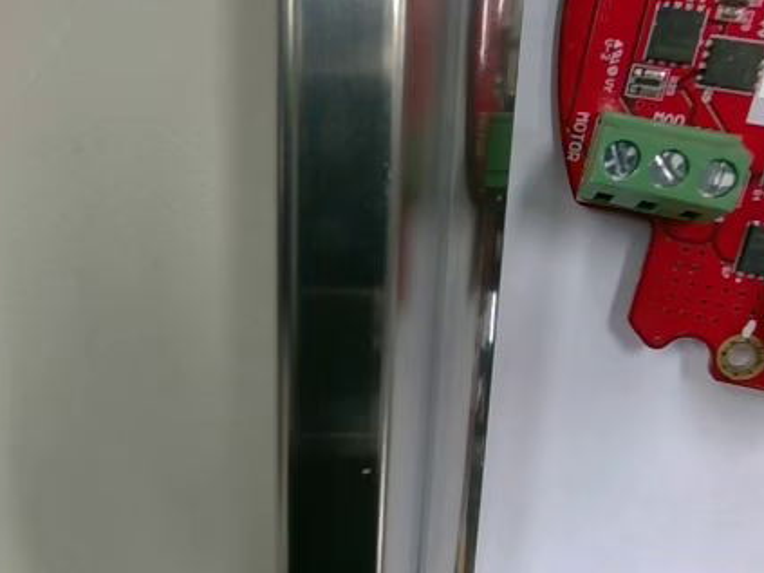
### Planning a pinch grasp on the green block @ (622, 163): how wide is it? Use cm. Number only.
1.1

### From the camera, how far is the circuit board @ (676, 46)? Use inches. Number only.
3.2

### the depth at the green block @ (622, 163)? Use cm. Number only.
8.2

